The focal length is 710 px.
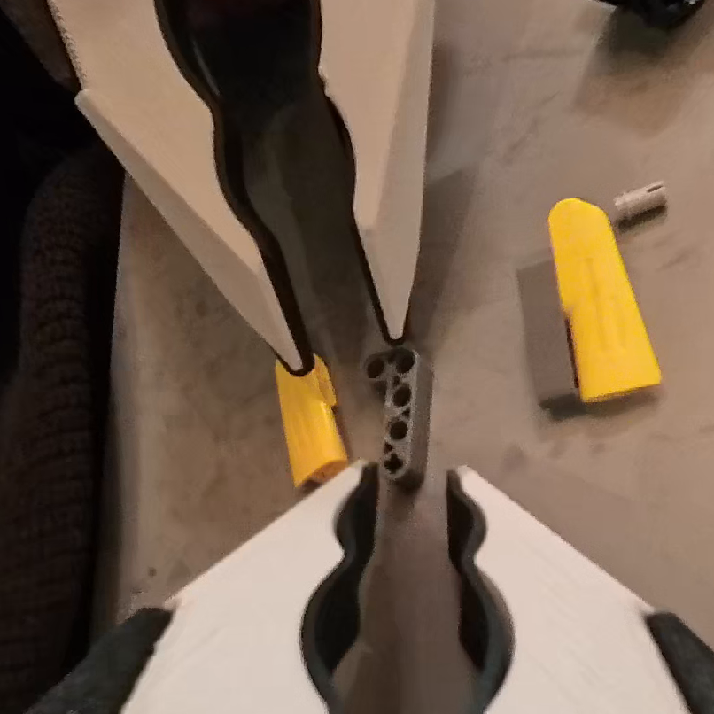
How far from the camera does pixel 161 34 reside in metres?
0.153

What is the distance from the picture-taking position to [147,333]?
237 mm

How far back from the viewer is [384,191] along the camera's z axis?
15.3 cm

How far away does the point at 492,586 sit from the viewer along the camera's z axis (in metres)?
0.093

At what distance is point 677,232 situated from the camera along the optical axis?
0.151 m

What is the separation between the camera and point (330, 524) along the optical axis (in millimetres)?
110

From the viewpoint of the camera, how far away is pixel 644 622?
84 millimetres

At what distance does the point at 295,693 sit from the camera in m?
0.076

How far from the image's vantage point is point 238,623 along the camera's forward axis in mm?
89
